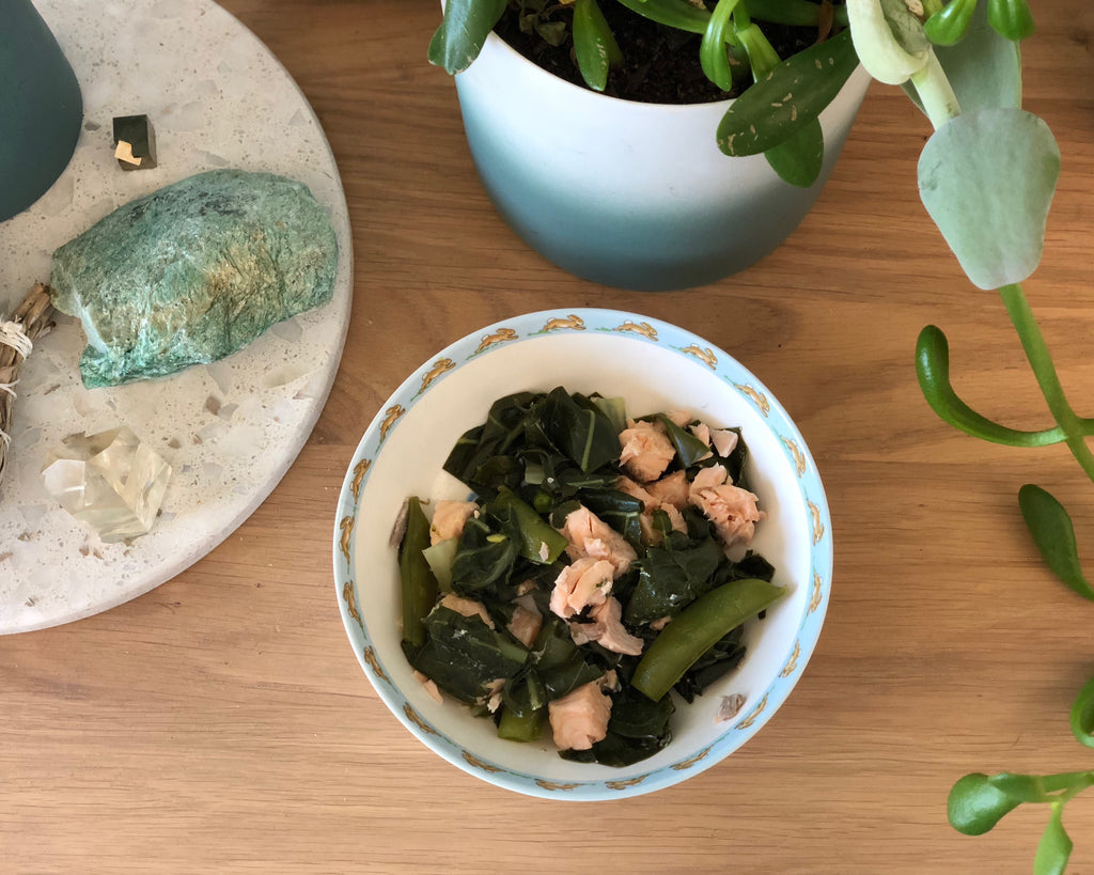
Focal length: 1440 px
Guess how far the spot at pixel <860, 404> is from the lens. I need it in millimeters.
515 millimeters.
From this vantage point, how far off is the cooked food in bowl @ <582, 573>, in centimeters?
46.0 centimeters.
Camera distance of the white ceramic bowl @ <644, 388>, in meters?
0.493 meters.
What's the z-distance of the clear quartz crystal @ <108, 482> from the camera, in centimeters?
47.8 centimeters.
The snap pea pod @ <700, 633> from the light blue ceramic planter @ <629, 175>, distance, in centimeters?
14.6 centimeters.
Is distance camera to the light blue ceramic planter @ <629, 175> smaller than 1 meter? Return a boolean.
True
